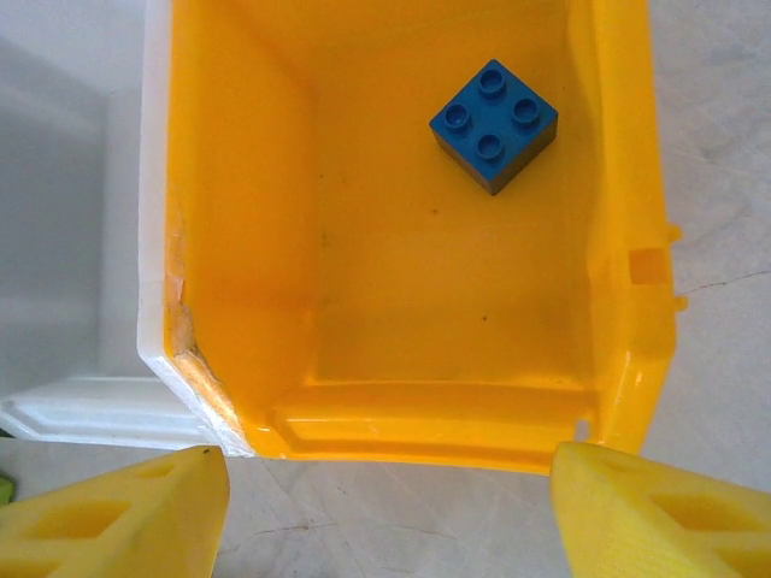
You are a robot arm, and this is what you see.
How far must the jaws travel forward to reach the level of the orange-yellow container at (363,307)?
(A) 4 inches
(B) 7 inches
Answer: A
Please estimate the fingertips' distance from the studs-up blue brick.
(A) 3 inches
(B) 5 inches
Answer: B
